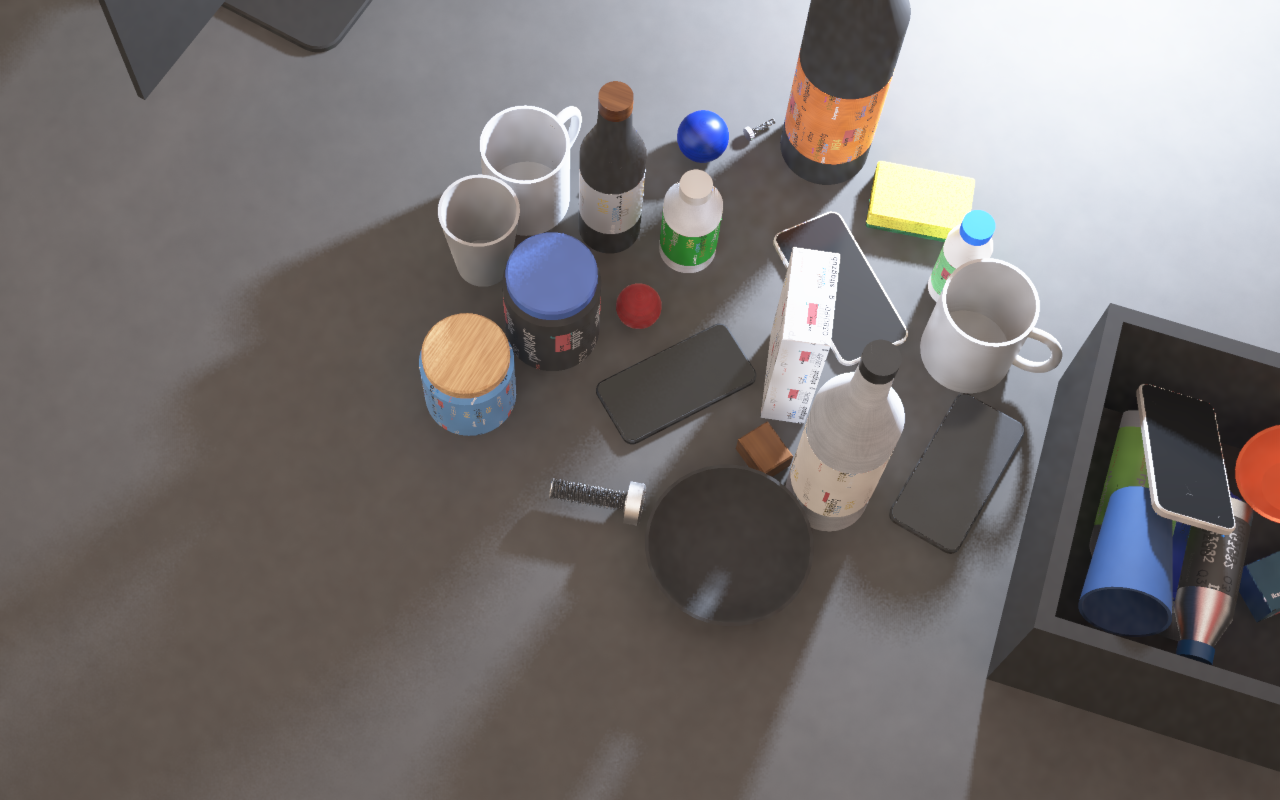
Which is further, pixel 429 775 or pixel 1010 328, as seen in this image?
pixel 1010 328

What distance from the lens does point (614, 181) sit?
61.47 inches

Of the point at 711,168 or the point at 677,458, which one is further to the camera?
the point at 711,168

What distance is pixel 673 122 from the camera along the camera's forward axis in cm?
174.8

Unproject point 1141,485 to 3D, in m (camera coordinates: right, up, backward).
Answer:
(0.430, -0.073, -1.506)

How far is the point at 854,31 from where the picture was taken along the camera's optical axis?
1.503 meters

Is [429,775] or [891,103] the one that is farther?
[891,103]

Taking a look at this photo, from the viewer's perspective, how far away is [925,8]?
1.813 metres

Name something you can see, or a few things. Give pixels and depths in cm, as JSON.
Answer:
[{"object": "phone", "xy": [675, 383], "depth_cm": 163.0}, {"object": "cup", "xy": [480, 222], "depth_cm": 166.0}]

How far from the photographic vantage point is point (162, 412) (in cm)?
160.8

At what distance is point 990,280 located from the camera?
1614 millimetres

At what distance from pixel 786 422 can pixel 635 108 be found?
1.193ft

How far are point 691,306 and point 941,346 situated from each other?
0.788 ft

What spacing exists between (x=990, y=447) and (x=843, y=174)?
307 mm

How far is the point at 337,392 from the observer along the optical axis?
1622 millimetres

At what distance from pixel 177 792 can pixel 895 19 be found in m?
0.895

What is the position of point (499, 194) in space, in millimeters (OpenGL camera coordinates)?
(-129, 189, -1613)

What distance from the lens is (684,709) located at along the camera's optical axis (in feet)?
4.991
